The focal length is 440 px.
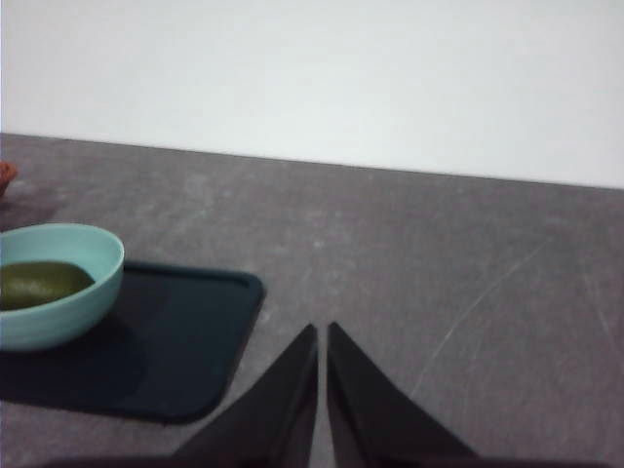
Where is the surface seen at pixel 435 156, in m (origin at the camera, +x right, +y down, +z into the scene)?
(0.184, -0.121, 0.699)

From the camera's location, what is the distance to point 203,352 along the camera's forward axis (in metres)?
0.32

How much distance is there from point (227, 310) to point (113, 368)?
0.310ft

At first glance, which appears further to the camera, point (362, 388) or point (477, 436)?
point (477, 436)

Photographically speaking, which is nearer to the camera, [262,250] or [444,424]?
[444,424]

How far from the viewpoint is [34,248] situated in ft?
1.16

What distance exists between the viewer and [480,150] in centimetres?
68.7

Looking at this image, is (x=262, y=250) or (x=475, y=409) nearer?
(x=475, y=409)

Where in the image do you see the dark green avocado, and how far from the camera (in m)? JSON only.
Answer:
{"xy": [39, 283], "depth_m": 0.303}

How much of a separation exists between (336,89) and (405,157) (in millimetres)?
152

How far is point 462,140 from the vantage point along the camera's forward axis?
0.68m

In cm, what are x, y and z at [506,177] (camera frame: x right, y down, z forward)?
(29.7, -8.7, 70.2)

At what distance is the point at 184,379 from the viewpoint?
0.984ft

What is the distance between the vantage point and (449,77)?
64.5cm

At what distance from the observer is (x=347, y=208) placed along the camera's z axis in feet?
1.87

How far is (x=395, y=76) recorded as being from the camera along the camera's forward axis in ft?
2.14

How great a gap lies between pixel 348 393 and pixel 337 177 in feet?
1.95

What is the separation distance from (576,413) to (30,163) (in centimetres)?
72.4
